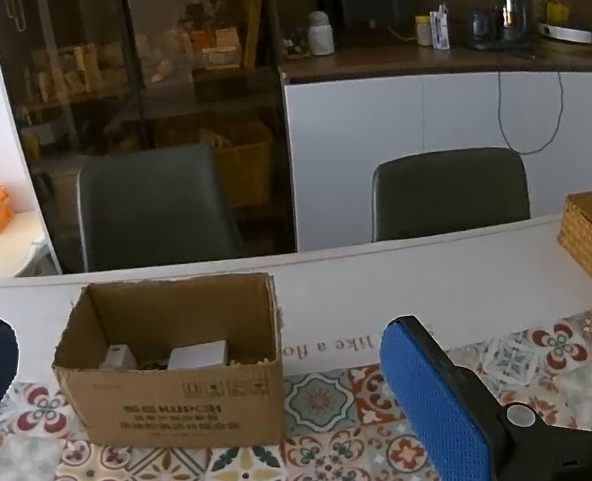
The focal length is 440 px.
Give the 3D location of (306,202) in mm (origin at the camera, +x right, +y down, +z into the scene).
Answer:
(30, -107, 1261)

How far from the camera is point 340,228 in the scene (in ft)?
4.306

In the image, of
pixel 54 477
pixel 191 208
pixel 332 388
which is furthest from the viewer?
pixel 191 208

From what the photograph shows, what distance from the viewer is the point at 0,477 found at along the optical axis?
1.290ft

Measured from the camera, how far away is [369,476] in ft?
1.414

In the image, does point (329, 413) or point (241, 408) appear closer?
point (241, 408)

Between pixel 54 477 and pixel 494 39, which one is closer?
pixel 54 477

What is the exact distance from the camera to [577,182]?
4.296ft

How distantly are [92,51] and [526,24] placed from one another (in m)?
1.399

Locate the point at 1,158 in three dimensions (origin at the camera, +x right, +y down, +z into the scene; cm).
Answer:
(-119.5, -32.5, 149.8)

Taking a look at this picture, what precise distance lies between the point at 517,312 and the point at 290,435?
397 millimetres

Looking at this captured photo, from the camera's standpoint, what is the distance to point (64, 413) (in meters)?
0.496

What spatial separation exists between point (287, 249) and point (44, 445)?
45.99 inches

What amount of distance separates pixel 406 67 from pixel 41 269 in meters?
1.351

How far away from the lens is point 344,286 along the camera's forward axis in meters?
0.729

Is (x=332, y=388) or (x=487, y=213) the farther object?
(x=487, y=213)

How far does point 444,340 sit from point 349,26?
1.127 m

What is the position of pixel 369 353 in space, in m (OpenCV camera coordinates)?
(0.105, 0.156, 0.595)

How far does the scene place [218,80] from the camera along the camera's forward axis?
1229mm

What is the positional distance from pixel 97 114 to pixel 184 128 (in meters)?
0.277

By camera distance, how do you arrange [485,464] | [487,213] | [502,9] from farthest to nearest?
1. [502,9]
2. [487,213]
3. [485,464]

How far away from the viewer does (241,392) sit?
1.350ft

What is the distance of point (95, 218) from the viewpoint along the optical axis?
102.9 centimetres
